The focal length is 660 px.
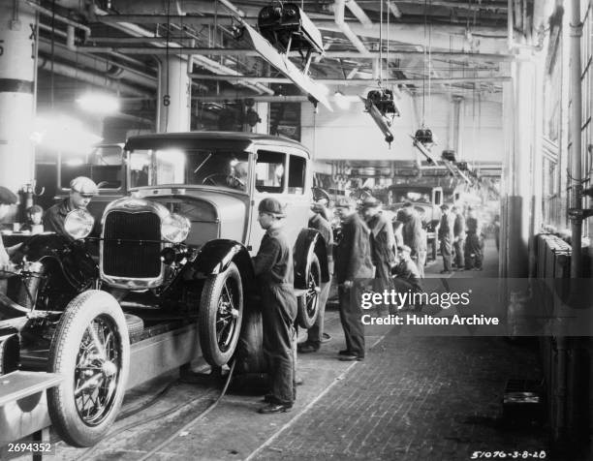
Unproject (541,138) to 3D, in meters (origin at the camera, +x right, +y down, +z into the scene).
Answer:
(3.42, -1.29, 9.27)

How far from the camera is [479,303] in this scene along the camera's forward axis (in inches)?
433

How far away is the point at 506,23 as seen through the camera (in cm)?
1288

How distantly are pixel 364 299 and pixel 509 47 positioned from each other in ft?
14.8

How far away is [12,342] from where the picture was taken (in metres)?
3.61

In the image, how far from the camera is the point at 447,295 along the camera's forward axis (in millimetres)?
10992

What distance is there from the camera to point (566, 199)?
746cm

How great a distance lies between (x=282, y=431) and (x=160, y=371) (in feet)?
3.39

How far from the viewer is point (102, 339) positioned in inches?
159

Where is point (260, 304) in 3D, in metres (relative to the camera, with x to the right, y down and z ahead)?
(-0.34, 0.70, 6.21)

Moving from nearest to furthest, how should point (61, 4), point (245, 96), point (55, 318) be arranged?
1. point (55, 318)
2. point (61, 4)
3. point (245, 96)

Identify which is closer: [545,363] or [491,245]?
[545,363]

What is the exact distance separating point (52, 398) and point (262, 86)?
1610 cm

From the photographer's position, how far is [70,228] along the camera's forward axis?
17.8ft

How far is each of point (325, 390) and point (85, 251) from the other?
2514mm

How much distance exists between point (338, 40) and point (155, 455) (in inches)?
489

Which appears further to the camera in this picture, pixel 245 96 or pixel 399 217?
pixel 245 96

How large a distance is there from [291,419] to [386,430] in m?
0.78

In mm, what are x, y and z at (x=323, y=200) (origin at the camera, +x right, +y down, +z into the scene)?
(510, -566, 12680)

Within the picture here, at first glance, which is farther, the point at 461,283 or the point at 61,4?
the point at 461,283

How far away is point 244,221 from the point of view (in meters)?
6.46

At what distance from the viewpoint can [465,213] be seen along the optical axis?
26781 millimetres

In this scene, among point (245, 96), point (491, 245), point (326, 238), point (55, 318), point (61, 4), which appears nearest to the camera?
point (55, 318)
